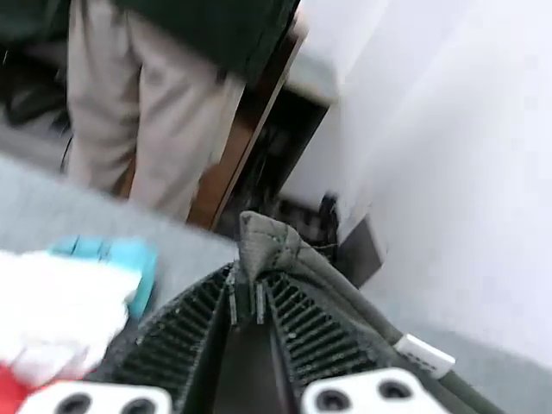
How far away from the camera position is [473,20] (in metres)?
1.02

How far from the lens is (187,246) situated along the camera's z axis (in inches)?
24.23

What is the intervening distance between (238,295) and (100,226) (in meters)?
0.53

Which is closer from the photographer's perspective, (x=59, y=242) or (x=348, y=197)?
(x=59, y=242)

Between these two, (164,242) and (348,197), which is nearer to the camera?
(164,242)

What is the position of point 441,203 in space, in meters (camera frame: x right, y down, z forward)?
(0.452, 0.002, 1.016)

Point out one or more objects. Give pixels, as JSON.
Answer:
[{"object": "white shirt", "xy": [52, 302]}]

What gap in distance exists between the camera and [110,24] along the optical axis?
0.76 m

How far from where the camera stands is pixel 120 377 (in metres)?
0.08

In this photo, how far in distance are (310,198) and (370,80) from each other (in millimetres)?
556

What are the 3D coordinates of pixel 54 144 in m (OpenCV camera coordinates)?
(-0.843, -0.231, 1.576)

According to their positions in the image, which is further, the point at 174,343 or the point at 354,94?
the point at 354,94

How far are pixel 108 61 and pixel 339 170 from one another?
97.9 cm

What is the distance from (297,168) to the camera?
1.86 meters

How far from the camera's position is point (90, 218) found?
1.952 feet

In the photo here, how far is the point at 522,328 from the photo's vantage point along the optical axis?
2.462 ft

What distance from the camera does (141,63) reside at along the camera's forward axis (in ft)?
2.68

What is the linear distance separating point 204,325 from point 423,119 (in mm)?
1175
